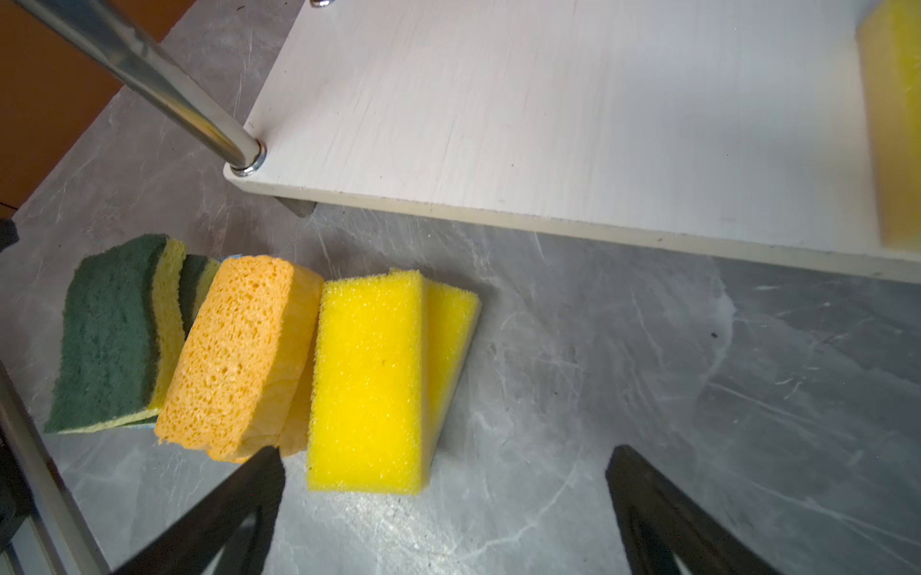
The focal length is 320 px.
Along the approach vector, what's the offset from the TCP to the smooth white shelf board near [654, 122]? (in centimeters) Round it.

Something like 12 cm.

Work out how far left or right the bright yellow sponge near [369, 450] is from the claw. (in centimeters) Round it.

Maybe 4 cm to the left.

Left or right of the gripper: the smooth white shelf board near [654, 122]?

Right for the smooth white shelf board near [654, 122].

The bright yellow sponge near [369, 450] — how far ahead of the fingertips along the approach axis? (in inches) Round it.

Around 2 in to go.

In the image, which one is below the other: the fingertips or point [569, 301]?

The fingertips appear below point [569, 301] in the image.

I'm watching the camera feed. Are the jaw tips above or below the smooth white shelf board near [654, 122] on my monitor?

In the photo, the jaw tips are below the smooth white shelf board near [654, 122].

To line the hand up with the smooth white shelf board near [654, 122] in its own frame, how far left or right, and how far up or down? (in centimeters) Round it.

Shift 11 cm to the right and 8 cm up.

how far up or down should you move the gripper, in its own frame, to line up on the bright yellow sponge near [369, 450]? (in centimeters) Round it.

The gripper's vertical error to the bright yellow sponge near [369, 450], expressed in its own frame, is 7 cm down.

